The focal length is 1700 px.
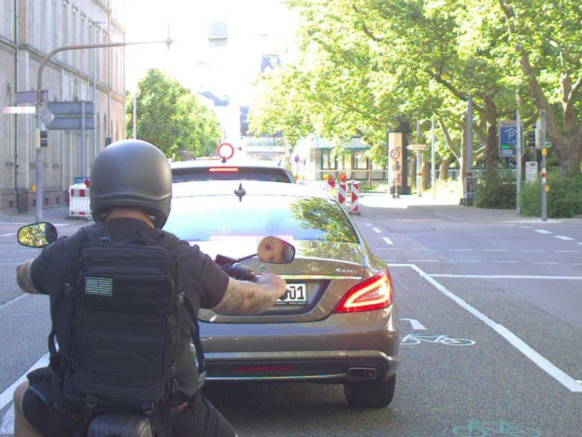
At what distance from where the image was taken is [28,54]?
59.7 metres

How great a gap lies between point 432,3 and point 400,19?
7.77 m

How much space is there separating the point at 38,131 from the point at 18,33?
448 cm

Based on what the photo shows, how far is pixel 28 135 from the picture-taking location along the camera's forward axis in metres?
60.0

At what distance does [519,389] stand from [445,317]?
18.5 ft

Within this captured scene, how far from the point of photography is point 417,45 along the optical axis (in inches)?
2764

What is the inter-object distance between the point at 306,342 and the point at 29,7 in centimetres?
5203

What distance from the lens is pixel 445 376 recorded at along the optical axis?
1268cm

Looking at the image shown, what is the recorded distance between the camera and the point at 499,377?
12.5 meters

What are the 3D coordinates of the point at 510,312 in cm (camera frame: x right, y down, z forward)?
(238, 101, 1845)

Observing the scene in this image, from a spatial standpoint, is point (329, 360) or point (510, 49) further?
point (510, 49)

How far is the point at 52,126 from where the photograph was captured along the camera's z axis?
63.9 m

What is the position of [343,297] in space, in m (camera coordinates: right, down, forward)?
(0.30, 0.45, 9.79)

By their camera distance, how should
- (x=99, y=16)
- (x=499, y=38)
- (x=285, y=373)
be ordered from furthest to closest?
(x=99, y=16)
(x=499, y=38)
(x=285, y=373)

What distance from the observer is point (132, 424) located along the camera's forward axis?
16.1ft

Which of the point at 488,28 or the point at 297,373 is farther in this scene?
the point at 488,28

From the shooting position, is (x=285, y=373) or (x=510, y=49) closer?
(x=285, y=373)

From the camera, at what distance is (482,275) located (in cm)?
2502

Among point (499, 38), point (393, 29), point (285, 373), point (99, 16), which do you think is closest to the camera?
point (285, 373)

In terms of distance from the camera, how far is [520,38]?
5731cm

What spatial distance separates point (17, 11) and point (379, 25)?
75.5ft

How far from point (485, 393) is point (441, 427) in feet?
5.09

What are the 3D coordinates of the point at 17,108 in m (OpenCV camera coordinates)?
(-9.22, -3.69, 57.18)
